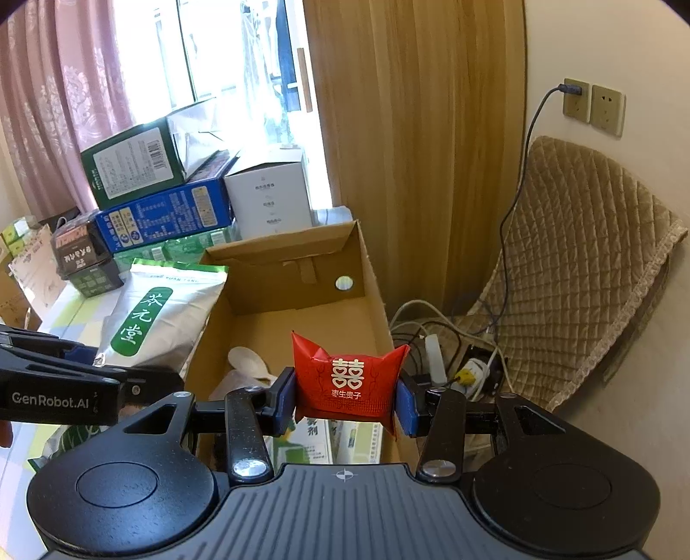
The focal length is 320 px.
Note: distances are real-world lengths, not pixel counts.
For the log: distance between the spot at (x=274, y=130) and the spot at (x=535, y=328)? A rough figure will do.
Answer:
approx 186 cm
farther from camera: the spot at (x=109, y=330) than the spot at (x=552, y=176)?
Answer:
No.
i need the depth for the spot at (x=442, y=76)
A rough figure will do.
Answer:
That's 54 cm.
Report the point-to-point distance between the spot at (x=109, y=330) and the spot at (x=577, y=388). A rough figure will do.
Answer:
That's roughly 68 cm.
